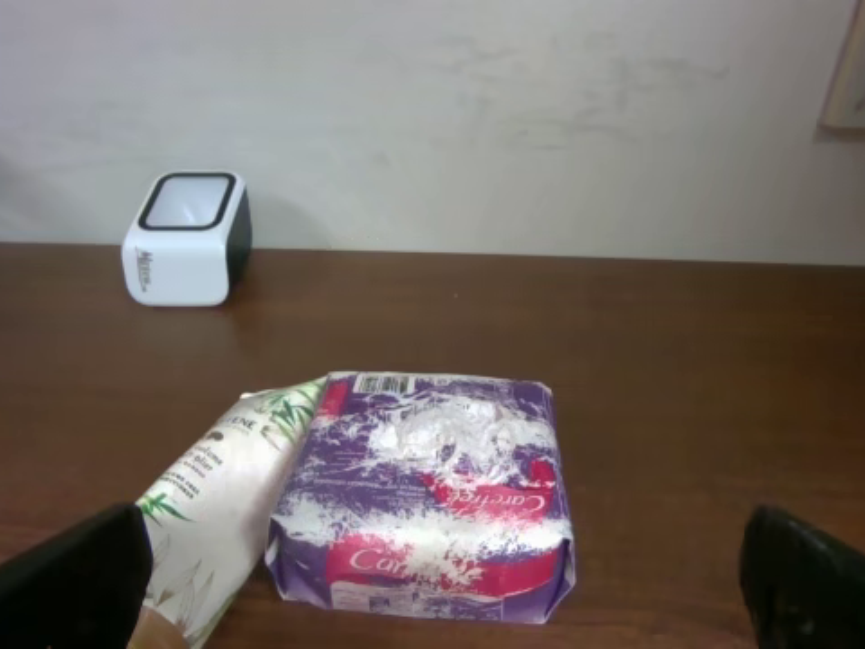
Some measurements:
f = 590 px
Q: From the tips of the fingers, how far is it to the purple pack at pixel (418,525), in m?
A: ~0.15 m
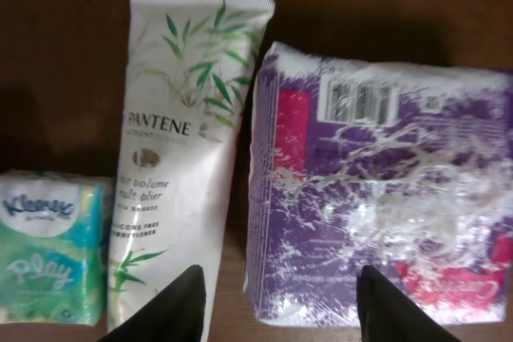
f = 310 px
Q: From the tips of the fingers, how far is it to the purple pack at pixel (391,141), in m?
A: ~0.07 m
